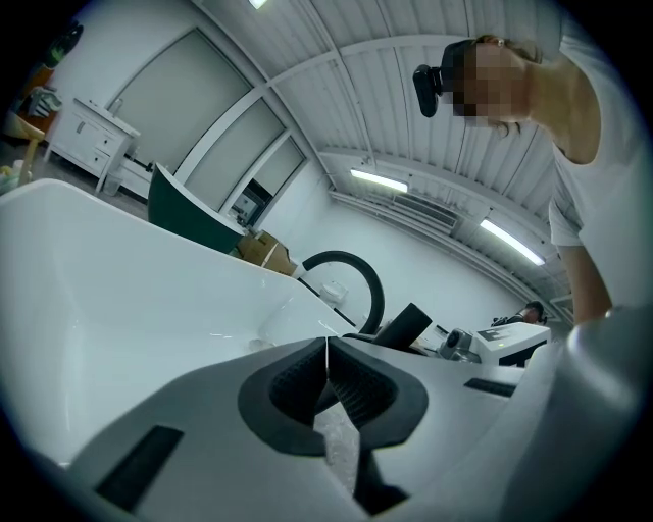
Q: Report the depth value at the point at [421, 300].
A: 2.742 meters
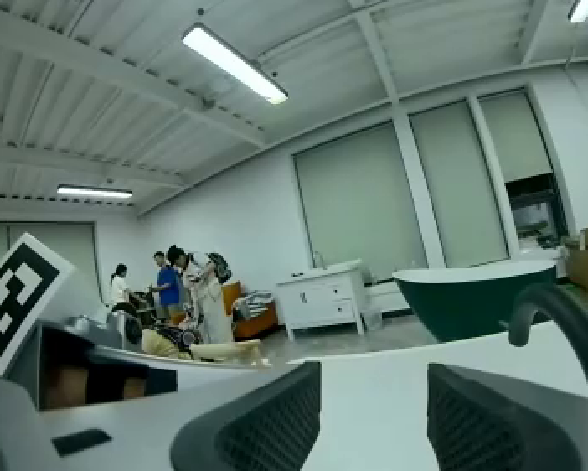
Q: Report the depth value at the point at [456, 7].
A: 1.483 meters
